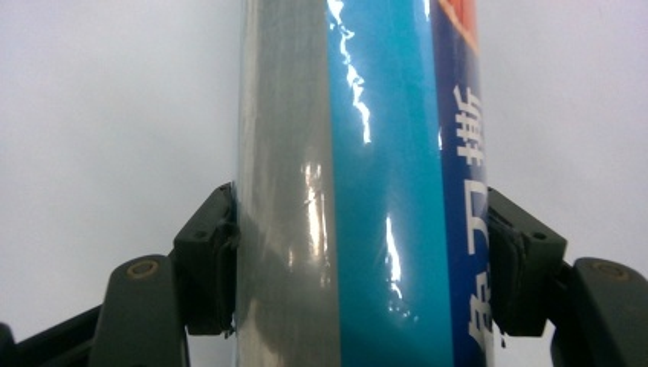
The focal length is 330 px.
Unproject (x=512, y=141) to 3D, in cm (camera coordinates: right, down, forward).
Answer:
(9.6, -2.1, 16.8)

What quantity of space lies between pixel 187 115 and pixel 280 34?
0.393 feet

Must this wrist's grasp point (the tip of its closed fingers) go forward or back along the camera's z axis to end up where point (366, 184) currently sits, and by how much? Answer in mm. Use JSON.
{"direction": "back", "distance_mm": 49}

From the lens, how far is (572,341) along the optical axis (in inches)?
2.54

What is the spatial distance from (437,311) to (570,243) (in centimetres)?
14.6

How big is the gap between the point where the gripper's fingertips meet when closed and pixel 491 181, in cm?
9.4

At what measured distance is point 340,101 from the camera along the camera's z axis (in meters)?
0.065

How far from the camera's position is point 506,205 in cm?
8.3

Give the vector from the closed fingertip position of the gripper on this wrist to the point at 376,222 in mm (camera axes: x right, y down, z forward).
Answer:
(1, 1, -50)

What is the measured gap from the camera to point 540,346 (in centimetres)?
16.5

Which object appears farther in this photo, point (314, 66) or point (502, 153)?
point (502, 153)

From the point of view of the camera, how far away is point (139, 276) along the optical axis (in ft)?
0.211

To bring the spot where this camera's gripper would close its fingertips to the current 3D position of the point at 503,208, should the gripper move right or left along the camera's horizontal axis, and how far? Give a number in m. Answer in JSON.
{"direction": "right", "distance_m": 0.036}

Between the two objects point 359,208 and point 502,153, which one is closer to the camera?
point 359,208

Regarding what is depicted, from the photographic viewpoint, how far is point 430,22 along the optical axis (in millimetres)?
67

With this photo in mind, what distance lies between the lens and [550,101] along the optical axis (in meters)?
0.168

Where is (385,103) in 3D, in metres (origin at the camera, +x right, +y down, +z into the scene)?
(0.012, -0.015, 0.064)

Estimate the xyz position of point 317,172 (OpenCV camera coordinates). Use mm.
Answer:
(-1, -2, 65)

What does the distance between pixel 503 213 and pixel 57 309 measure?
209mm

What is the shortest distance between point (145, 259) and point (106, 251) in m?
0.127

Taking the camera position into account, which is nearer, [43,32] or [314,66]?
[314,66]

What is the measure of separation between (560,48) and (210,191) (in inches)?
7.64

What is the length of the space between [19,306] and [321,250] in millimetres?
196

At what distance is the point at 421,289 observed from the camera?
62mm

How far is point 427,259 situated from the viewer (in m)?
0.062
